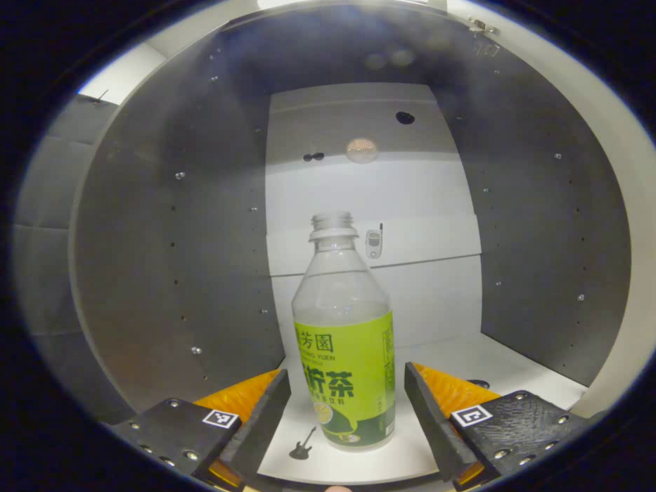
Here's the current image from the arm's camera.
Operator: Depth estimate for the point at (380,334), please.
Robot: ~113 millimeters
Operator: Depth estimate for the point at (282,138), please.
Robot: ~381 millimeters
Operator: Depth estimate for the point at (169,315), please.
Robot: ~130 millimeters
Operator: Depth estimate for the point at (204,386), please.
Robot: ~135 millimeters
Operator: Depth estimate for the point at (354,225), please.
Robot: ~347 millimeters
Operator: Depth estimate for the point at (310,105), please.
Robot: ~387 millimeters
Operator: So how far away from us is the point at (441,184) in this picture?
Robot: ~342 millimeters
